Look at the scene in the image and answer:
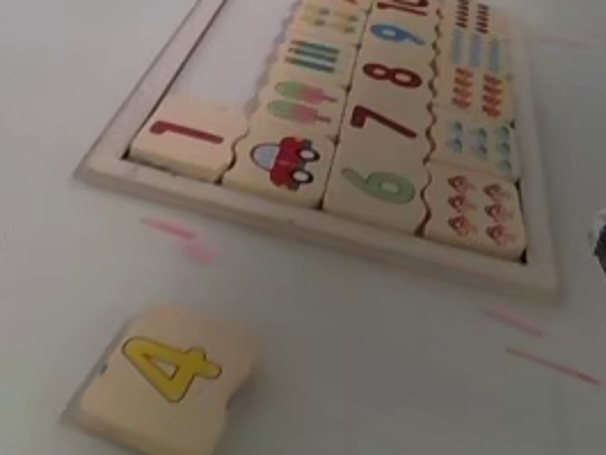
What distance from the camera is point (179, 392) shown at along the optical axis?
0.18 metres

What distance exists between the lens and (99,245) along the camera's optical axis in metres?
0.22

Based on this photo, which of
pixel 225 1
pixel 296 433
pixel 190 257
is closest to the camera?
pixel 296 433

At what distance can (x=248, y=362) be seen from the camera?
0.651 feet

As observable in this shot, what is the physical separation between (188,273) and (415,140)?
3.93 inches

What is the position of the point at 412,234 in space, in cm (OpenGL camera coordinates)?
(2.9, -0.2, -24.7)

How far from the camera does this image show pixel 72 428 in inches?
6.81

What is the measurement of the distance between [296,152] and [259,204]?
2.9 cm

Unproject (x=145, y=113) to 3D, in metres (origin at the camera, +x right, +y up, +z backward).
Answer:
(-0.048, 0.034, -0.268)

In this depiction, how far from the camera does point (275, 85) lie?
294mm

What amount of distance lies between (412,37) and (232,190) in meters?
0.14

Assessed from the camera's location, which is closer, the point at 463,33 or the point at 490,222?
the point at 490,222

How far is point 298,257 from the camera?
0.23 m

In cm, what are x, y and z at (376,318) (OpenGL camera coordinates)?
(1.7, -2.2, -22.0)

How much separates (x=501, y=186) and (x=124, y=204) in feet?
0.38

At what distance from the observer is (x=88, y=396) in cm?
17.7

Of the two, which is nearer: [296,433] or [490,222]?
[296,433]

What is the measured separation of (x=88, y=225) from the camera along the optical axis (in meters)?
0.22

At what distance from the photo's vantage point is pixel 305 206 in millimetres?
246

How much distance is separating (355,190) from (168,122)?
5.9 cm

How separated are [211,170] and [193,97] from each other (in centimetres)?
4.2

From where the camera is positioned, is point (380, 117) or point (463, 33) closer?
point (380, 117)

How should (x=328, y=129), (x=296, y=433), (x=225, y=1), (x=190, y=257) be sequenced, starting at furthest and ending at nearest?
(x=225, y=1)
(x=328, y=129)
(x=190, y=257)
(x=296, y=433)
